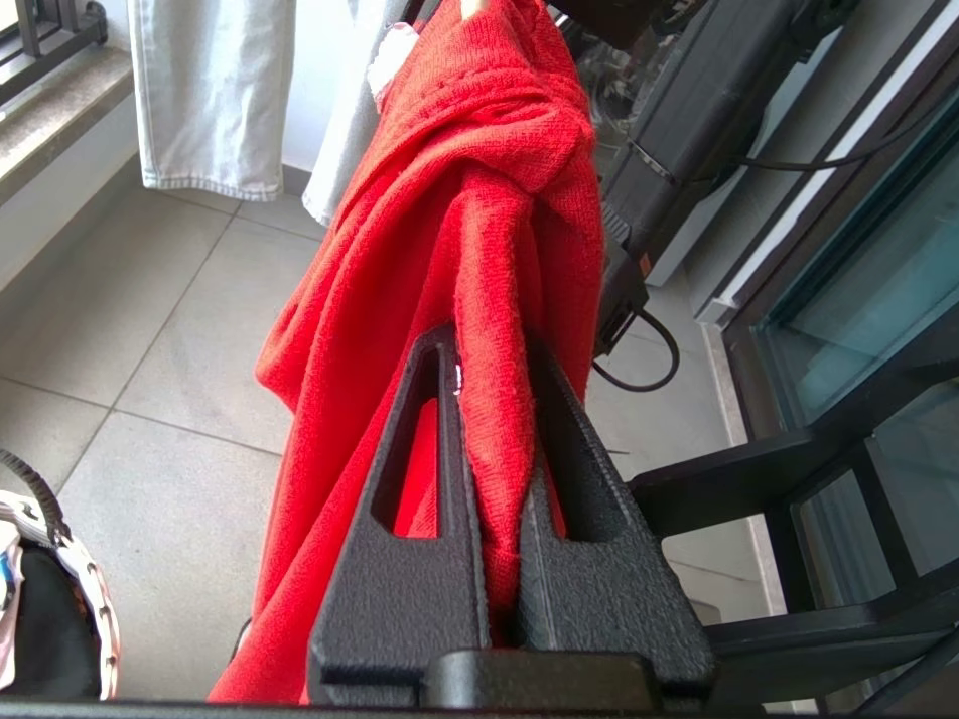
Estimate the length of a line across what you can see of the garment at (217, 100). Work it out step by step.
Real size ~ 19.5 cm
Edge pixels: (136, 100), (286, 100)
Size in pixels = 286 - 136 = 150 px
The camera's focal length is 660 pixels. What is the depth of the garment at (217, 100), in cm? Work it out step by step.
Depth = focal length * real size / size in pixels = 660 * 19.5 / 150 = 85.8 cm
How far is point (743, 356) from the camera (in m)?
1.540
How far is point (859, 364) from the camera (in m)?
1.340
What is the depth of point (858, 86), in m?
1.301
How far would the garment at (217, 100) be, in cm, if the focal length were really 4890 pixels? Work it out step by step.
Depth = focal length * real size / size in pixels = 4890 * 19.5 / 150 = 635.7 cm
